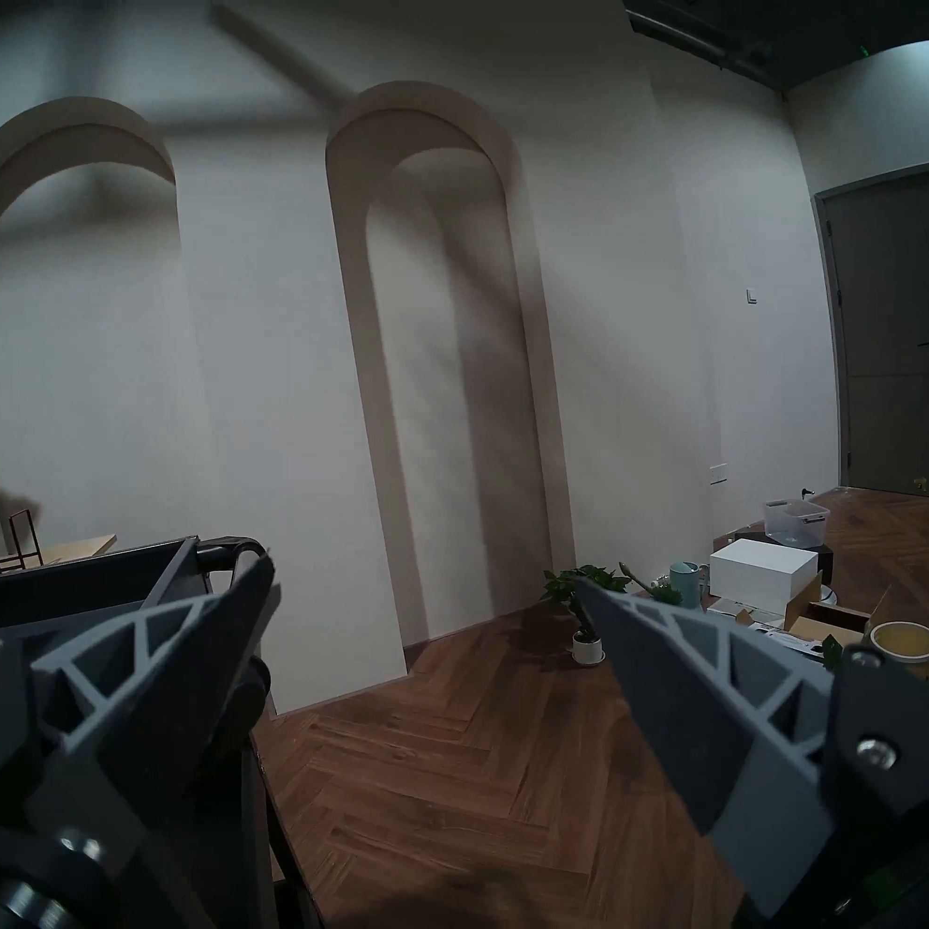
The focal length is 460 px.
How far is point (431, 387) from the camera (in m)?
1.837
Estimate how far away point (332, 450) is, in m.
1.526
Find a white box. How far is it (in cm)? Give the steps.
Pixel: (763, 575)
Opposite edges: (710, 566), (806, 585)
Span in the image = √((806 − 710)² + (585 − 566)²) = 98 px
Actual span ≈ 30.5 cm
Distance = focal length × actual span / span in the image = 460 × 30.5 / 98 = 143.2 cm
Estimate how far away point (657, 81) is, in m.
2.258
